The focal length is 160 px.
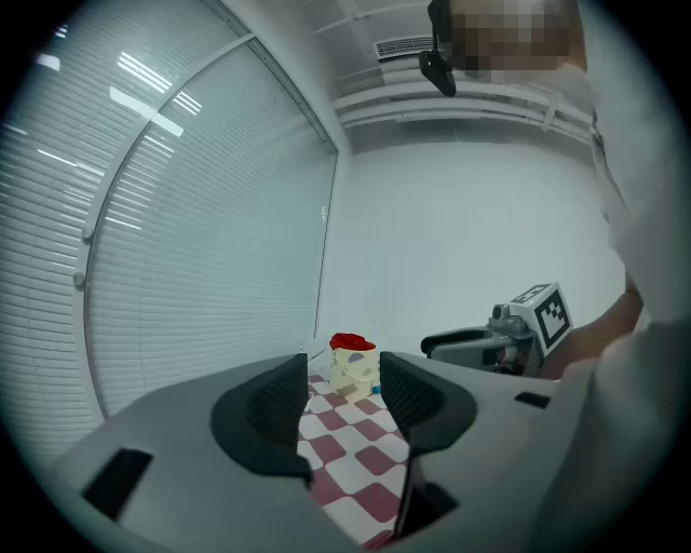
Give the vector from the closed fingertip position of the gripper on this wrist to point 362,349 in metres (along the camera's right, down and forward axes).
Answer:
(0.057, 0.252, 0.532)

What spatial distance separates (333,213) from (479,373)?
1266mm

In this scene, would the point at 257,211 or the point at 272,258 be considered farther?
the point at 272,258

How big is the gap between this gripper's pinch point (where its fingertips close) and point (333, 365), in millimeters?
527

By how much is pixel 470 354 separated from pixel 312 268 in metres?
0.95

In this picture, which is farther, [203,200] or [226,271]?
[226,271]

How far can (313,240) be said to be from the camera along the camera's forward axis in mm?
1020

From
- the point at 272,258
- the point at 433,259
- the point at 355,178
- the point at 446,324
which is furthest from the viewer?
the point at 355,178

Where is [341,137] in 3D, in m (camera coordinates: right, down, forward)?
(-0.048, -1.325, 1.281)

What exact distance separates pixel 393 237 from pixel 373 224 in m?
0.20

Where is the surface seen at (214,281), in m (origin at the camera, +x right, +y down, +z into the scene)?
(-0.452, 0.018, 0.468)

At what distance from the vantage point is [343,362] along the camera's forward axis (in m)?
0.53

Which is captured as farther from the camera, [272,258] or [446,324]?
[446,324]

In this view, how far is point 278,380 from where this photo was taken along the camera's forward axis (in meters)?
0.06

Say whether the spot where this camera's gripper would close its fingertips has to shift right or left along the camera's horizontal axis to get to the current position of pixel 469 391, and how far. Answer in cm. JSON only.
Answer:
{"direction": "right", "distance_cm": 3.7}

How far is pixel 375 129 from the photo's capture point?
1492 mm

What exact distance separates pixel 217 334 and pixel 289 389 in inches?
23.66

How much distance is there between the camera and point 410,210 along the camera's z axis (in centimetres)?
115.7

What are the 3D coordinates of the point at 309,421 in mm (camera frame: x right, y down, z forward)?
(-103, 404, 356)

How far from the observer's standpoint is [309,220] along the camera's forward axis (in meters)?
0.96

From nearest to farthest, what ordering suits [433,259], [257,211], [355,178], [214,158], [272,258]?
[214,158], [257,211], [272,258], [433,259], [355,178]

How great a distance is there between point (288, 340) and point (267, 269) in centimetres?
40.4

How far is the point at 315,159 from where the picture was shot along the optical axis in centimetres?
97.0

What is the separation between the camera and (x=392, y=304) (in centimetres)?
109.1

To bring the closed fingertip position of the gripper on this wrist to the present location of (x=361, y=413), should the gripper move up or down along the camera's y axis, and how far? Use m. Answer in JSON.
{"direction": "down", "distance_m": 0.376}

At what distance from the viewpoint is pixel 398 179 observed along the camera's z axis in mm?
1249

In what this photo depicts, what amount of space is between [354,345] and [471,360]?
1.879 feet
